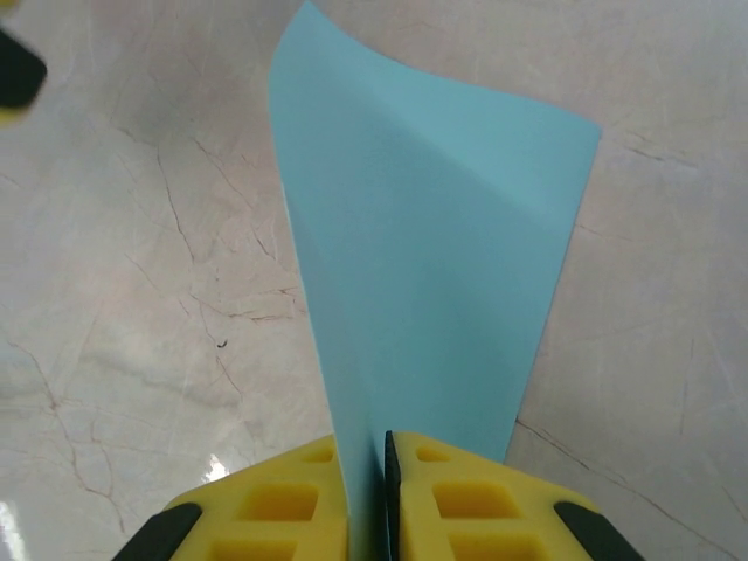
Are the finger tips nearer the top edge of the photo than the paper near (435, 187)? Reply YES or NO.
NO.
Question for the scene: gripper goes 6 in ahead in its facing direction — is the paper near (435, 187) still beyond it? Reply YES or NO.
NO
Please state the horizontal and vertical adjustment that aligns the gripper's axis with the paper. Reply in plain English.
Roughly 0.7 in to the right and 1.5 in up.
